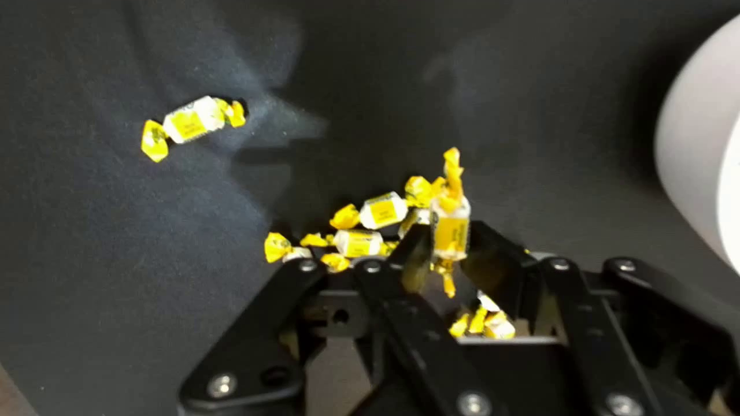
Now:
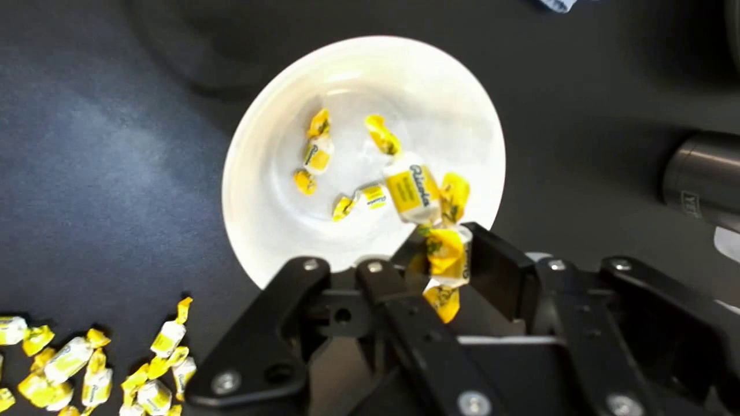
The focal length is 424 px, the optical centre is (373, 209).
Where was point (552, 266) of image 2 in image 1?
on the gripper
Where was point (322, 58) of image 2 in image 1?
out of view
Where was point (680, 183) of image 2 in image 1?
out of view
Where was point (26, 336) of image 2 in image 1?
hidden
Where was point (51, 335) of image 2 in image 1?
hidden
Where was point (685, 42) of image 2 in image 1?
out of view
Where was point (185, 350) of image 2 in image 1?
hidden
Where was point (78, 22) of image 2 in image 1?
out of view
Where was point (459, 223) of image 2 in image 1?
moved
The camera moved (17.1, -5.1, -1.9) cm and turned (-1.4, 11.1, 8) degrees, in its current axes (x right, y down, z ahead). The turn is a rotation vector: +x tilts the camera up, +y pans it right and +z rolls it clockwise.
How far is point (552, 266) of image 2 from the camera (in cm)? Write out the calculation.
Match in image 1: it moves with the camera, so can't triangulate
Estimated depth ≈ 12.3 cm
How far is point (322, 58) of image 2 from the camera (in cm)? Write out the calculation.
Match in image 1: out of view, so can't triangulate
Estimated depth ≈ 19.9 cm
